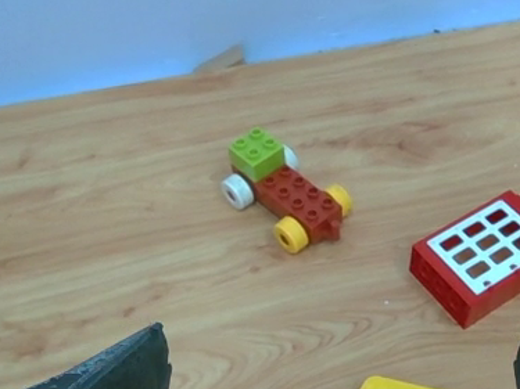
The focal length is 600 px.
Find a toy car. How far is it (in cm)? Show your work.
Location: (265, 182)
Endpoints: (230, 156), (338, 237)
Size in the image = √((338 − 230)² + (237 − 156)²) = 135 px
Physical size ≈ 10.8 cm
Distance = focal length × physical size / size in the image = 600 × 10.8 / 135 = 48.0 cm
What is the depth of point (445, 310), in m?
0.435
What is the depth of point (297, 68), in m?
0.601
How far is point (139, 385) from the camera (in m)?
0.126
